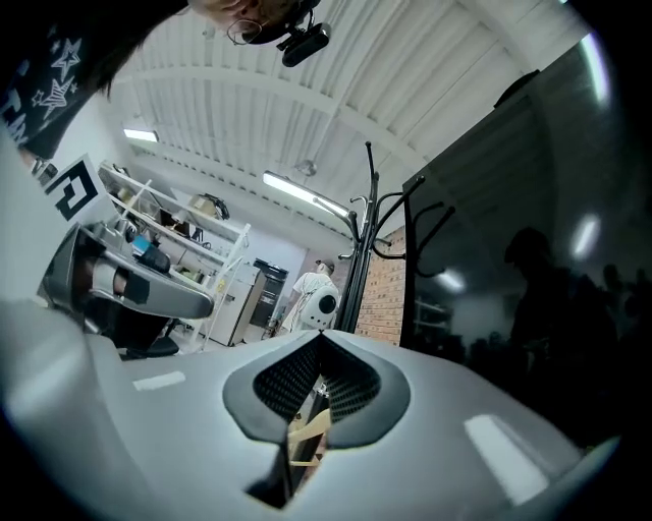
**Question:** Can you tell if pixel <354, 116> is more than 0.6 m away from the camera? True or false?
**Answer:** true

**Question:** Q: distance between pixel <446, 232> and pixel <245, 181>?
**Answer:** approx. 2.69 m

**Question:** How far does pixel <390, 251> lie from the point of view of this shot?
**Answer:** approx. 1.64 m

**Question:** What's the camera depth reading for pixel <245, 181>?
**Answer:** approx. 2.17 m

